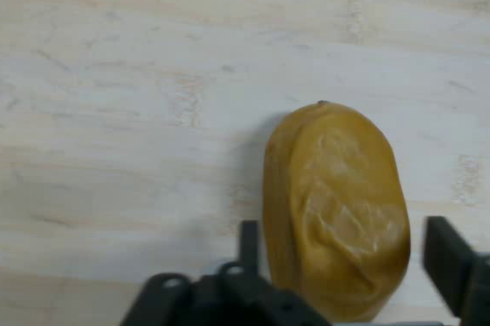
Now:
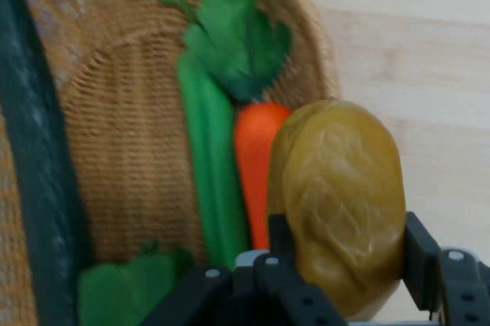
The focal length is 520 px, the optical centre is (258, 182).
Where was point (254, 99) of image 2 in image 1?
out of view
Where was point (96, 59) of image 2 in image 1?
out of view
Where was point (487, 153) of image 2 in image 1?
out of view
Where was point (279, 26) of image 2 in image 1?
out of view
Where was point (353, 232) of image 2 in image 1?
moved
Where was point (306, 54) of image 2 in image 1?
out of view
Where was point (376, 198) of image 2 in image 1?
moved
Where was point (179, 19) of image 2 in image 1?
out of view
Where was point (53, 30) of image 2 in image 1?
out of view
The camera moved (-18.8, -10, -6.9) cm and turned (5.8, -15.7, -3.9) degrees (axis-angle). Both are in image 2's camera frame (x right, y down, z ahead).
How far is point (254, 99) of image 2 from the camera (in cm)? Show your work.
Same point in image 1: out of view, so can't triangulate
Depth by eye ≈ 34.4 cm
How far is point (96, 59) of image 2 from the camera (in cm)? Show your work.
Same point in image 1: out of view, so can't triangulate
Depth by eye ≈ 39.1 cm
